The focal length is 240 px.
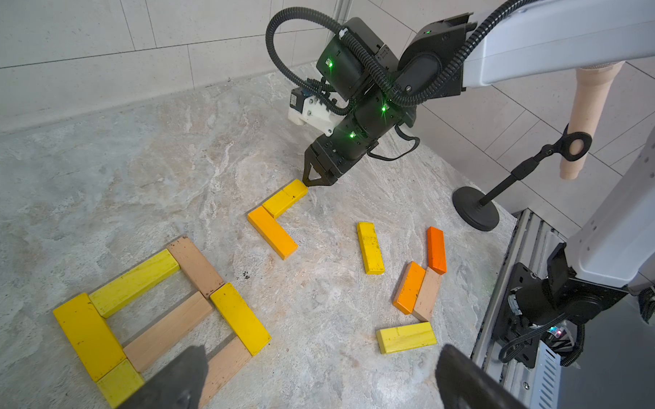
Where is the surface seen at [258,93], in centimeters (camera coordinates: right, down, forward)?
(-16.4, -24.4, 58.1)

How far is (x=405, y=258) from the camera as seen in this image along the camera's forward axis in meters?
0.444

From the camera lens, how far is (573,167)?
0.459m

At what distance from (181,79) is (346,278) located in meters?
0.507

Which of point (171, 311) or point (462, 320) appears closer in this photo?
point (171, 311)

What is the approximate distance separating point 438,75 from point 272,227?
0.282 metres

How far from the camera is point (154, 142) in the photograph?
416 mm

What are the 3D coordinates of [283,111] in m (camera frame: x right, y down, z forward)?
(-0.104, -0.202, 0.573)

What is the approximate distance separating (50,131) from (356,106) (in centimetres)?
47.0

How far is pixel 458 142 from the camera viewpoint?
707 mm

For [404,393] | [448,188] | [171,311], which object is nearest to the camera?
[171,311]

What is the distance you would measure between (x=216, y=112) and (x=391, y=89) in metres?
0.375

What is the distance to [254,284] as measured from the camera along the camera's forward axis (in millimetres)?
335

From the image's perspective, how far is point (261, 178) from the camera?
44.3 centimetres

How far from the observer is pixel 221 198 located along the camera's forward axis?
395mm

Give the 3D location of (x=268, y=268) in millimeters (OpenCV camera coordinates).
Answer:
(-87, 89, 354)

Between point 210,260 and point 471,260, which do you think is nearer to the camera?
point 210,260

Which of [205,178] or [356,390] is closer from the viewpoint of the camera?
[356,390]

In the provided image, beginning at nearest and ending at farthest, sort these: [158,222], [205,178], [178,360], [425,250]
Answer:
1. [178,360]
2. [158,222]
3. [205,178]
4. [425,250]

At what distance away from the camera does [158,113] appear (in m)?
0.455

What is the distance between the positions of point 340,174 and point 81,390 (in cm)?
37.8

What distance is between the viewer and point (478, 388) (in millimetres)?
68

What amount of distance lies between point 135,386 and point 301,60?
779 mm
